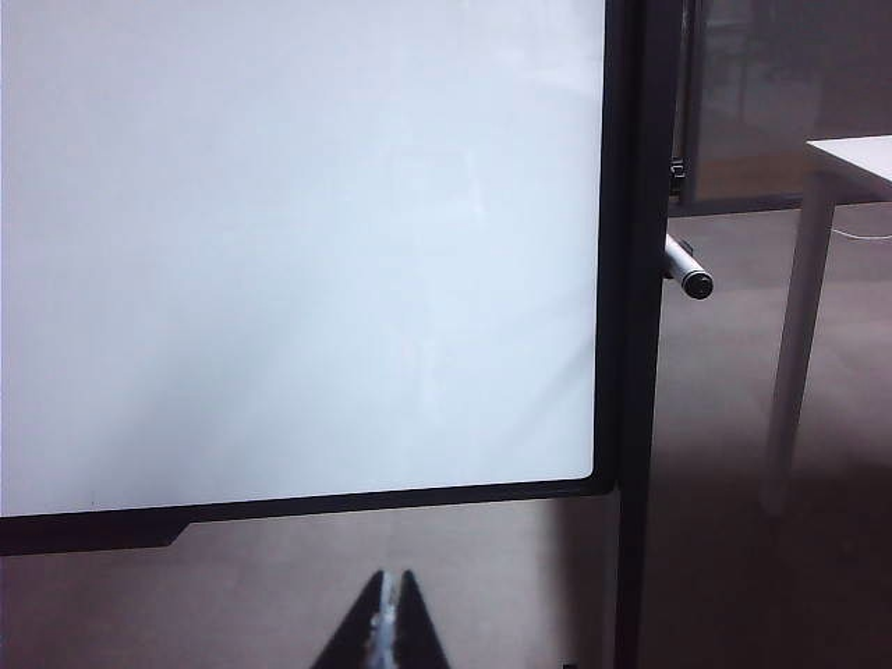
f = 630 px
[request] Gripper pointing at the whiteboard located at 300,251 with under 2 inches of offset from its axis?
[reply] no
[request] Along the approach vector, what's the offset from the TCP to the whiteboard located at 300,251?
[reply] 11.9 inches
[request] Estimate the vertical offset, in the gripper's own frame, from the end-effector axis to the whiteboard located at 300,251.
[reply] down 3.3 inches
